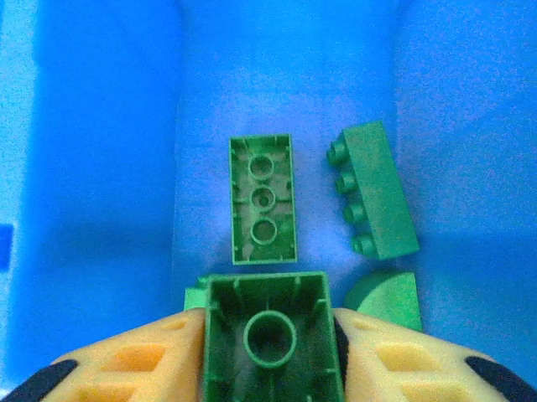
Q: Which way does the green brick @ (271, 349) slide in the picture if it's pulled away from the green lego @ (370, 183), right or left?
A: Left
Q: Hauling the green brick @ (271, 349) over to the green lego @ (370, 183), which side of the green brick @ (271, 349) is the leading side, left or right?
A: Right
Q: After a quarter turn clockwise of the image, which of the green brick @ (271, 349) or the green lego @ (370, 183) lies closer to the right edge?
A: The green lego
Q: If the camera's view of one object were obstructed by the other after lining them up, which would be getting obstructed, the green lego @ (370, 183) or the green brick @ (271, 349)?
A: The green lego
